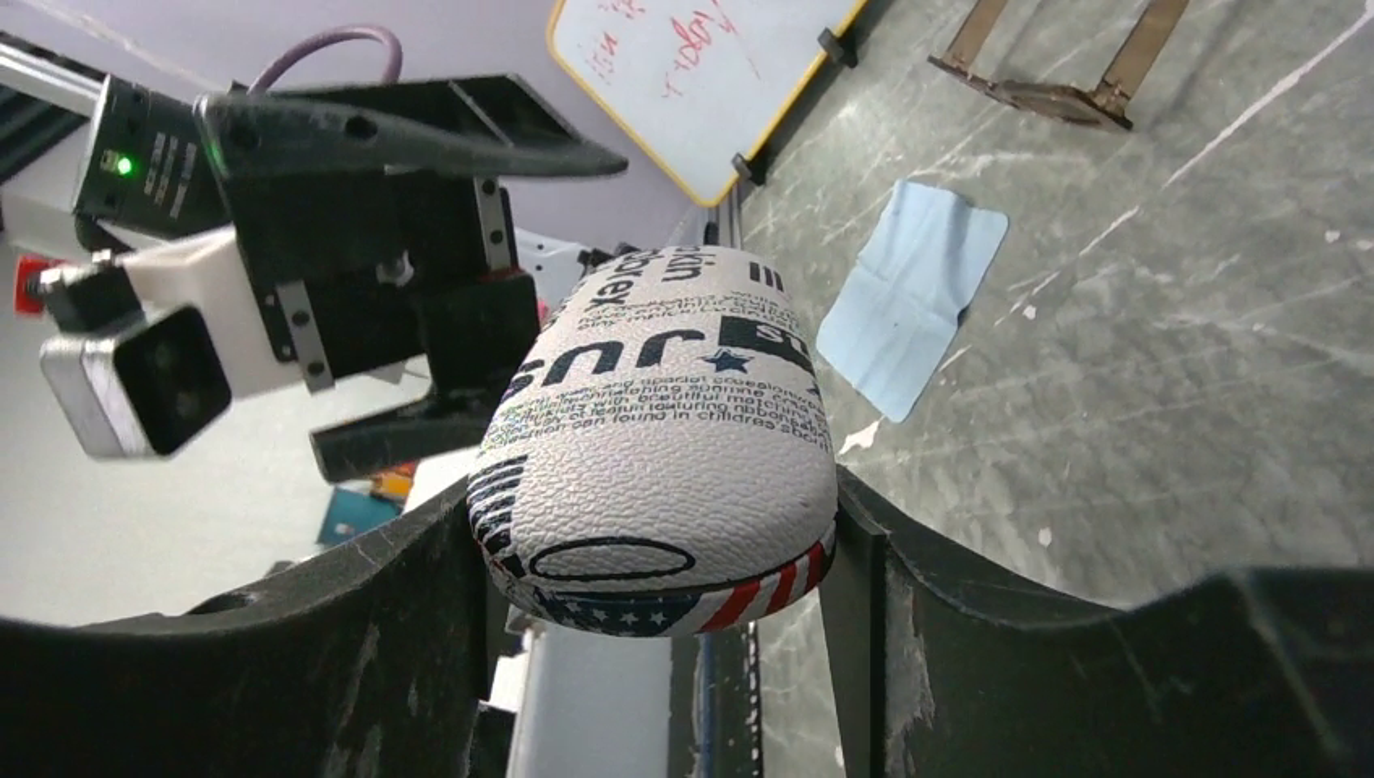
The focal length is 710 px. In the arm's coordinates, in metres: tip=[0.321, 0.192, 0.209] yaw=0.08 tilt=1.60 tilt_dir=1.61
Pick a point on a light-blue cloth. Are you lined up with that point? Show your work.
Light-blue cloth: at (890, 324)
Spot straight below the gripper: (1230, 658)
Error right in the picture: about -0.092 m
Error up in the picture: about 0.244 m
Picture right, in the arm's axes = (cos(yaw), sin(yaw)) = (cos(0.08), sin(0.08)) = (0.997, 0.080)
Picture up, in the arm's axes = (-sin(yaw), cos(yaw)) = (-0.080, 0.997)
Move = error right * picture right + error up * picture up = -0.092 * (0.997, 0.080) + 0.244 * (-0.080, 0.997) = (-0.111, 0.236) m
New position = tip + move = (0.321, 0.192) + (-0.111, 0.236) = (0.210, 0.428) m
Length of the move = sqrt((-0.111)^2 + 0.236^2) = 0.261 m
Lined up (within 0.02 m)? 0.261 >= 0.02, so no
